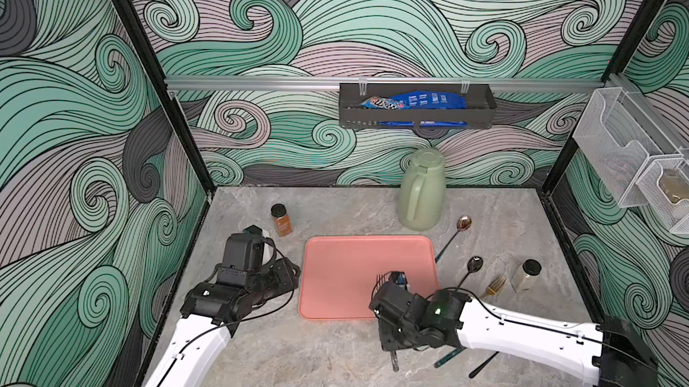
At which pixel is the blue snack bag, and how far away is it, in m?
(414, 99), 0.943 m
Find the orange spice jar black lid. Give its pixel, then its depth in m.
(278, 210), 1.040 m
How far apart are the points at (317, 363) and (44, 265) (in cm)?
57.0
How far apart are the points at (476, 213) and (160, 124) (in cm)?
98.1
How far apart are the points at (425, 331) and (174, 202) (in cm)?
86.5
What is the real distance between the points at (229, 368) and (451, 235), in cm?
71.1
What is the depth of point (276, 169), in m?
1.23
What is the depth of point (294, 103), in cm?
104.3
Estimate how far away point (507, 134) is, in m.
1.12
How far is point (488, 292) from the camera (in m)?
0.96
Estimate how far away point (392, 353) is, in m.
0.77
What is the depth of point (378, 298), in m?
0.61
